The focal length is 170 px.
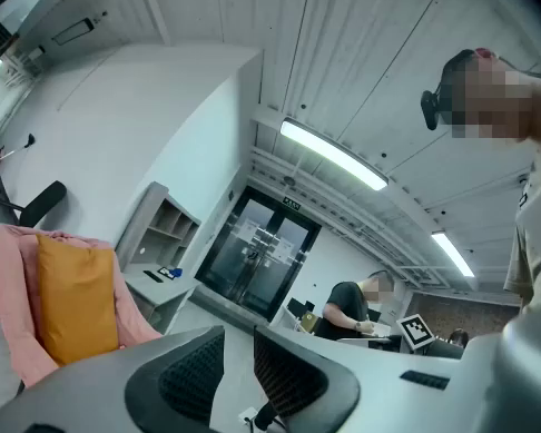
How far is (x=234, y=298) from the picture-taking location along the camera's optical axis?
3.04 meters

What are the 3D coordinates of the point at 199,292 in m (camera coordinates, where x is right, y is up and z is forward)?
(-1.333, -1.442, 2.817)

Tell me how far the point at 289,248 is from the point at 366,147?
231.2cm

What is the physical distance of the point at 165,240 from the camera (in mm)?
1339

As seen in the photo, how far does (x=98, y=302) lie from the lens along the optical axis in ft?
1.28

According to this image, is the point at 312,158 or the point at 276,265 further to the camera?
the point at 276,265

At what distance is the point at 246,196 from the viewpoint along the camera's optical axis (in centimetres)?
364.6

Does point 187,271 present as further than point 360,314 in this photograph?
Yes

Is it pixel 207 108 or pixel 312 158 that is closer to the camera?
pixel 207 108

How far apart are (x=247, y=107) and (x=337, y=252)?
10.178 feet

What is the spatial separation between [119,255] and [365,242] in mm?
3802

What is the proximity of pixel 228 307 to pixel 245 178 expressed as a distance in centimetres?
256.9

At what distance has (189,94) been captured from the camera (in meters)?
1.03

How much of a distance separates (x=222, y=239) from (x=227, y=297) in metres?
1.20

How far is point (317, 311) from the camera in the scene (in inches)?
120.57

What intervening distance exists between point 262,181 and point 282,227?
3.358 feet

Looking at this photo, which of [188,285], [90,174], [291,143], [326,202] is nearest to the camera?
[90,174]

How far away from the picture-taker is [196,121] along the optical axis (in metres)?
1.06

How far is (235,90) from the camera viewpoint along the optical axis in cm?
131.2

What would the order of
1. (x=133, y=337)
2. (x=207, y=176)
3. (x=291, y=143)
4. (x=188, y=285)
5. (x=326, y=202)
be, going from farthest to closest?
1. (x=326, y=202)
2. (x=291, y=143)
3. (x=207, y=176)
4. (x=188, y=285)
5. (x=133, y=337)

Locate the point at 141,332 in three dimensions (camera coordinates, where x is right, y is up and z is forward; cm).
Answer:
(-58.0, -52.4, 51.8)

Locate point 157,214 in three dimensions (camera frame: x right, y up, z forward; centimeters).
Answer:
(-82.9, 4.0, 108.5)

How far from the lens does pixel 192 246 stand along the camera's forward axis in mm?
2074
